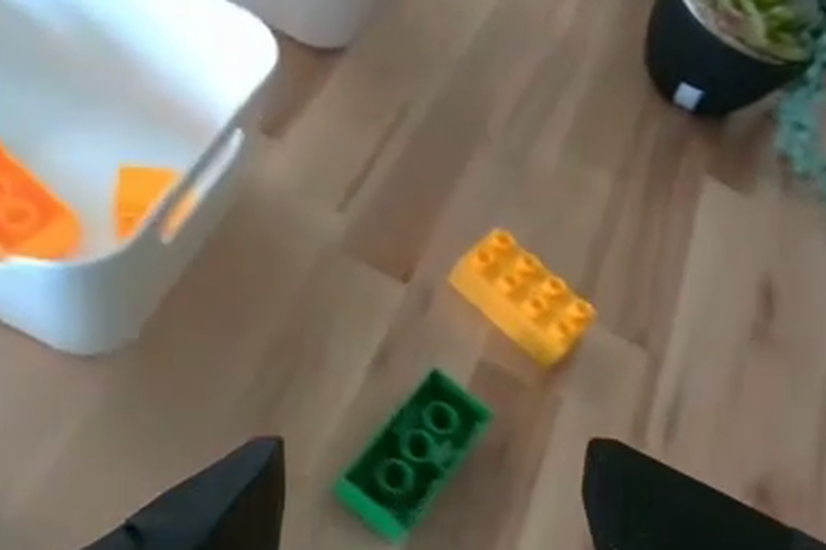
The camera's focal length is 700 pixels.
(1) Is the gripper going to be short of the green block at pixel x=390, y=484 even after moving 30cm in the direction it points?
[1] No
[2] Yes
Solution: 1
(2) For pointing straight at the green block at pixel x=390, y=484, is the needed shift up or down in the camera frame?
[1] up
[2] down
Solution: 2
